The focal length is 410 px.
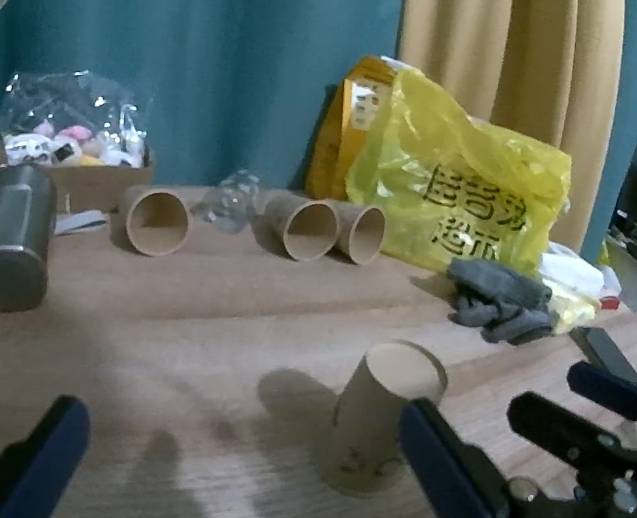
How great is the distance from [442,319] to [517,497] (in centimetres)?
38.0

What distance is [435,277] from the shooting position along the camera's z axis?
1.734ft

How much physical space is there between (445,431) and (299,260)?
38.9 cm

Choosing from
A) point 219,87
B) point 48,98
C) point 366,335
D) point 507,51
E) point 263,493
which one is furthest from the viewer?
point 507,51

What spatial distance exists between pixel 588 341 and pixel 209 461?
0.491 meters

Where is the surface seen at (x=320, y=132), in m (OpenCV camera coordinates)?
(0.008, -0.205, 0.647)

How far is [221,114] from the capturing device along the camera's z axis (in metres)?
0.606

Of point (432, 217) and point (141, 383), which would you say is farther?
point (432, 217)

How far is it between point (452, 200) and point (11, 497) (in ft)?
1.859

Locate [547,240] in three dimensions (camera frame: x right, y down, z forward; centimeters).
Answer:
(32.5, -3.2, 51.1)

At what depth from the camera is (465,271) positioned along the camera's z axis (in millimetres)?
449

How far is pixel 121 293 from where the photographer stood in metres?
0.338

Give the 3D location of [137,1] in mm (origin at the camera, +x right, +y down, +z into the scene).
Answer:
(-230, -370, 450)

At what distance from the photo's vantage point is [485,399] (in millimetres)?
337

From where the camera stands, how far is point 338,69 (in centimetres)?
61.2

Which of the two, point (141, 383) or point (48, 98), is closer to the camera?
point (141, 383)

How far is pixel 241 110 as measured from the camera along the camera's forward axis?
60.3 cm

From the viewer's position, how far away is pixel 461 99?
0.738 m

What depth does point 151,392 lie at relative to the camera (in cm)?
25.1

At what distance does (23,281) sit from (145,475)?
187mm

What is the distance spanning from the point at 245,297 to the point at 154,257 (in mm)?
112

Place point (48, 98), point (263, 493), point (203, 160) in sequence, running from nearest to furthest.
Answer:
1. point (263, 493)
2. point (48, 98)
3. point (203, 160)
